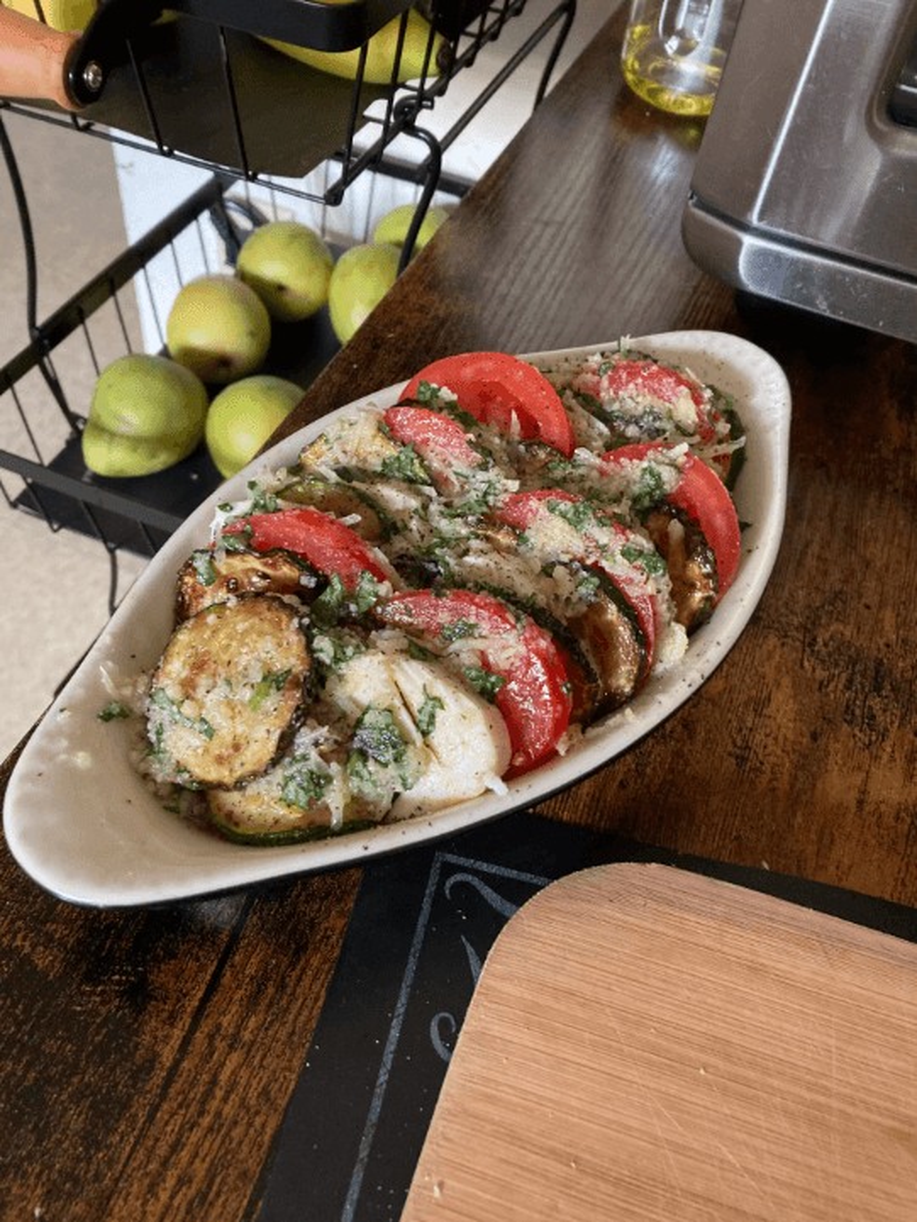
Wider than 2 centimetres? I mean the browned zucchini slice at (229, 692). Write 1 for yes and 0 for no. -> 1
would the layered vegetable dish at (439, 595) be more than 30 centimetres across
Write 1 for yes and 0 for no. -> 0
How far is the browned zucchini slice at (229, 692) from me, looking through this camera? In centimeters, please. -> It's 33.8 centimetres away.
